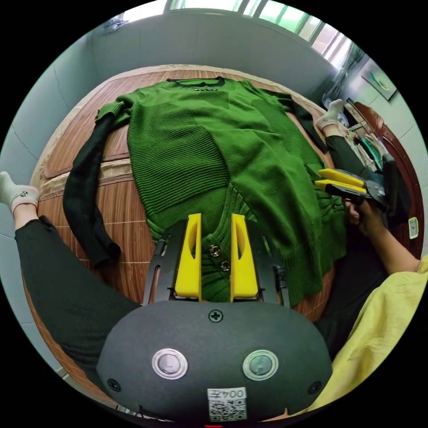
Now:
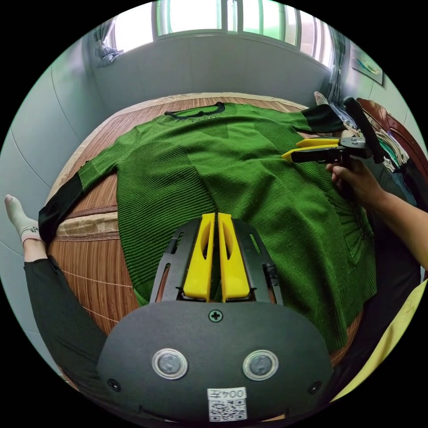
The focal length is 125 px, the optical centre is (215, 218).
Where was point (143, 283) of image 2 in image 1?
[157, 213]
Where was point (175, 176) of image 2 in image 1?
[185, 132]
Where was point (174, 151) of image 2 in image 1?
[181, 113]
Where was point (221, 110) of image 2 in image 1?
[221, 84]
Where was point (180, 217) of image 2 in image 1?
[191, 161]
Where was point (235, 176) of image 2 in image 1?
[235, 138]
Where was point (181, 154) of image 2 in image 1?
[188, 115]
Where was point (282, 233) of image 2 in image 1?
[269, 183]
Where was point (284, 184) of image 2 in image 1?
[273, 150]
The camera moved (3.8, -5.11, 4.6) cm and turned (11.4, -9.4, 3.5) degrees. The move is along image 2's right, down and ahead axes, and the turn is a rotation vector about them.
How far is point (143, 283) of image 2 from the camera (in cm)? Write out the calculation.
In image 1: (157, 213)
Lens distortion: too large to triangulate
Estimated depth: about 13.5 cm
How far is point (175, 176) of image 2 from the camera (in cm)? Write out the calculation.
In image 1: (185, 132)
Lens distortion: too large to triangulate
Estimated depth: about 20.3 cm
